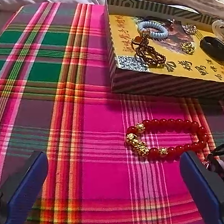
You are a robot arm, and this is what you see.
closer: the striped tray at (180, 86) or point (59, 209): point (59, 209)
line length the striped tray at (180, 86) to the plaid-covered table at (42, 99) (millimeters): 151
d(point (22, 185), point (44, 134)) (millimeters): 89
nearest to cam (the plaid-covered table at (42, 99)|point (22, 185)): point (22, 185)
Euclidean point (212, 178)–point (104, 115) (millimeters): 126
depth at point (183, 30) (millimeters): 347
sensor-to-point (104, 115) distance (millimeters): 192
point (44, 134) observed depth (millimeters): 167
